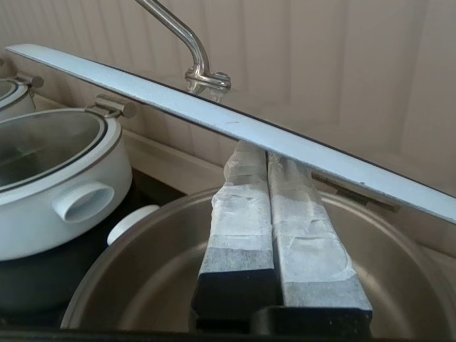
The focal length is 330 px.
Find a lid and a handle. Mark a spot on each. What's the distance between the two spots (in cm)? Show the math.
Lid: at (21, 149), depth ≈ 64.2 cm
Handle: at (83, 200), depth ≈ 49.0 cm
Offset in the image plane ≈ 20.8 cm
Depth offset = 64.2 − 49.0 = 15.2 cm
Total distance = √(offset in the image plane² + depth offset²) = √(20.8² + 15.2²) = 25.8 cm
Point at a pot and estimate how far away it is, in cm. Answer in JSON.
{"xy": [37, 182], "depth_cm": 46.1}
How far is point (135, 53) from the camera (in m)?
0.640
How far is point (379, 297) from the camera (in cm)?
36.2
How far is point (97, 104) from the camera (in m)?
0.698
